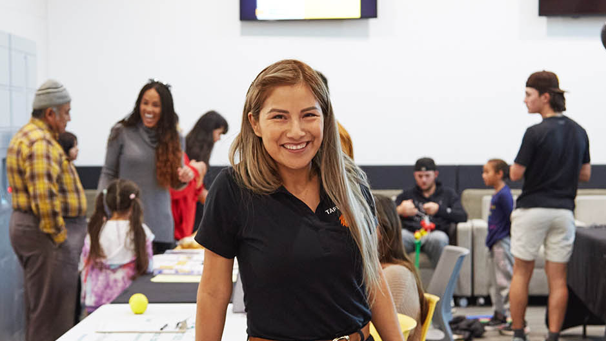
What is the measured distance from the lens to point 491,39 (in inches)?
260

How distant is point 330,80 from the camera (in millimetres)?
6870

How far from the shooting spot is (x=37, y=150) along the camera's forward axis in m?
3.81

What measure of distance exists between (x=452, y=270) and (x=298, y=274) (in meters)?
2.58

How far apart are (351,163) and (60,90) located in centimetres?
249

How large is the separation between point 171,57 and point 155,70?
176mm

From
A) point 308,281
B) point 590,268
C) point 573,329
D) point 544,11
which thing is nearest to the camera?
point 308,281

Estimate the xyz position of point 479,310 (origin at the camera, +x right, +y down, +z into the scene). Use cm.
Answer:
(128, 101, 567)

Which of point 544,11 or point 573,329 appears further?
point 544,11

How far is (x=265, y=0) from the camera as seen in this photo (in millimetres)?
6640

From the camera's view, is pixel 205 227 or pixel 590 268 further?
pixel 590 268

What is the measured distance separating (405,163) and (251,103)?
5.31 metres

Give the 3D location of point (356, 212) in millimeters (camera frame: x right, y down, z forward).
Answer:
(110, 86, 1615)

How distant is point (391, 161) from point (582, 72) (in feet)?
5.87

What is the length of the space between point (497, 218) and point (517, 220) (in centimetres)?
78

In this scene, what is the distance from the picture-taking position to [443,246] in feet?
17.9

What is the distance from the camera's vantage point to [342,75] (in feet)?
22.2

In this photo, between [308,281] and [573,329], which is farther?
[573,329]

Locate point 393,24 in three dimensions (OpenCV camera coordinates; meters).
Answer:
(0.78, -1.25, 6.70)

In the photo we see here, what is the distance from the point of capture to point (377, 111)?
6770 millimetres

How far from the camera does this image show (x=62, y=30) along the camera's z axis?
22.4 ft

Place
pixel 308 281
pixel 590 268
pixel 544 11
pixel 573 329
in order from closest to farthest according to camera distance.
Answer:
pixel 308 281 < pixel 590 268 < pixel 573 329 < pixel 544 11

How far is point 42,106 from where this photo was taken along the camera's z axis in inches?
153
